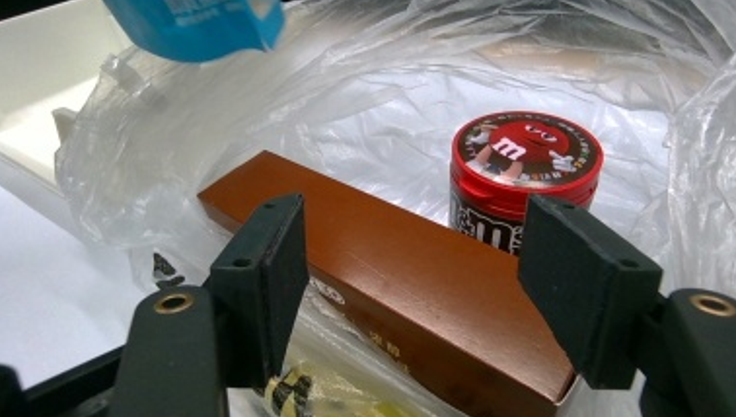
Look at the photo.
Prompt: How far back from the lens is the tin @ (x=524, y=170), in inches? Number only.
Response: 6.9

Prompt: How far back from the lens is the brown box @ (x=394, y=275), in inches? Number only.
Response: 6.5

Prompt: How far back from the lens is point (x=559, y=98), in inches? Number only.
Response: 11.3

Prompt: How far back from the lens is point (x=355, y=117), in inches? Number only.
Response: 13.0

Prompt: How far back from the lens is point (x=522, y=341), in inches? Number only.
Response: 5.4

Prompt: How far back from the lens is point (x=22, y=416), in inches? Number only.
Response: 2.4

